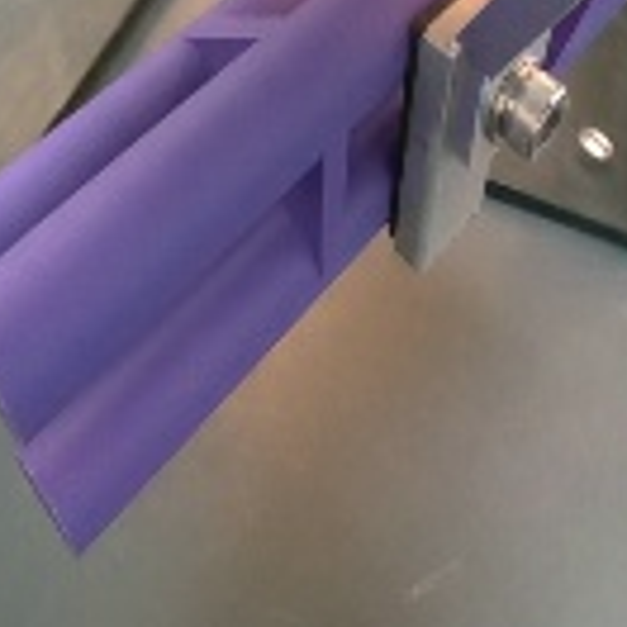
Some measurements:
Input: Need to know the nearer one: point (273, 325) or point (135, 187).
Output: point (135, 187)
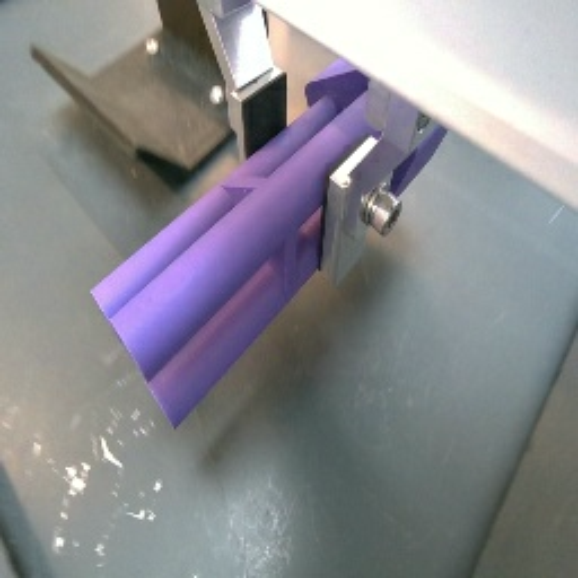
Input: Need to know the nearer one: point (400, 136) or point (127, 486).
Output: point (400, 136)
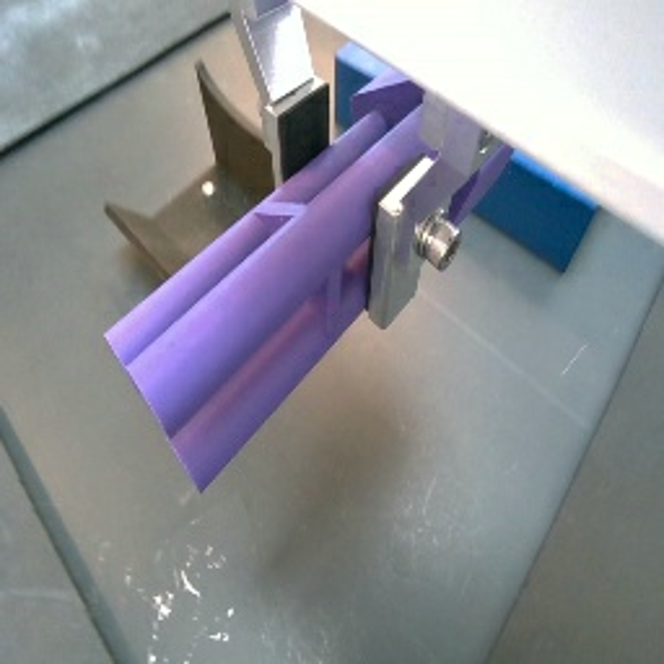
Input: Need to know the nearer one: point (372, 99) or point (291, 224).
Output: point (291, 224)
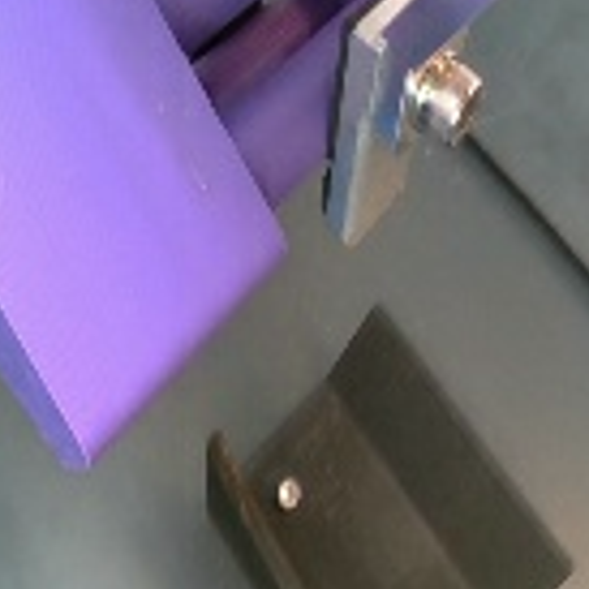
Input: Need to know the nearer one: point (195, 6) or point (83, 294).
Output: point (83, 294)
